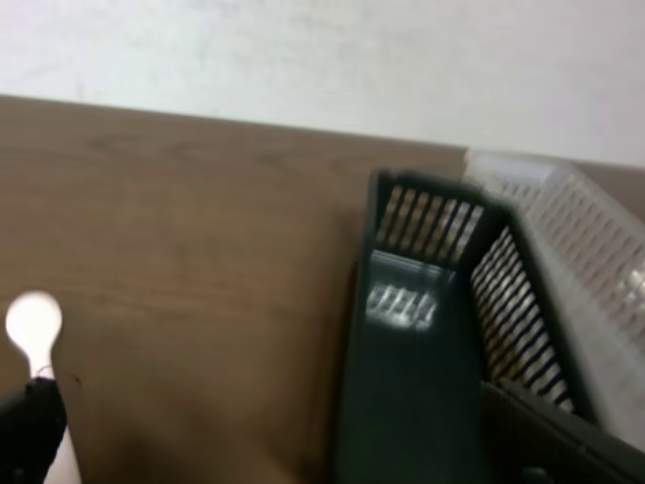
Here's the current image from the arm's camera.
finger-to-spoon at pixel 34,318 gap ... 252 millimeters.
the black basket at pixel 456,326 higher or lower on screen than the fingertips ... Higher.
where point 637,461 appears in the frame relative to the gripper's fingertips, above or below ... Below.
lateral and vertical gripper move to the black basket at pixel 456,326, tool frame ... Right by 163 millimeters, then down by 154 millimeters.
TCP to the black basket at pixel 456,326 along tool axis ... 236 millimeters.
